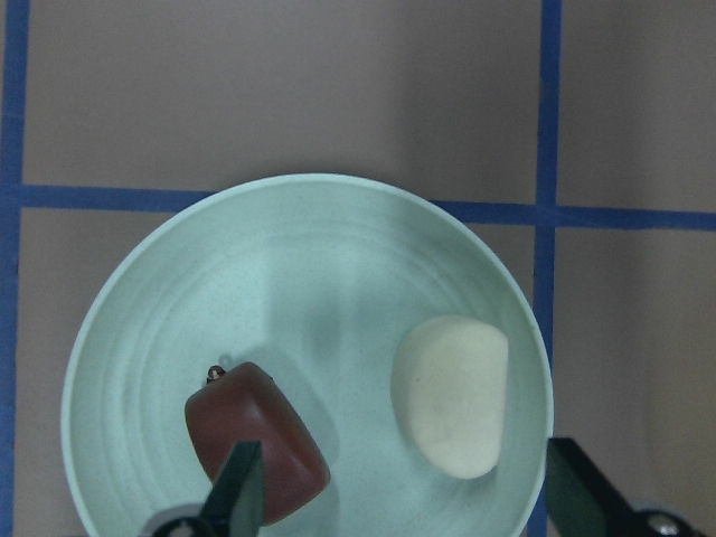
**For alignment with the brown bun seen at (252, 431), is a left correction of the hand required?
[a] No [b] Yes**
b

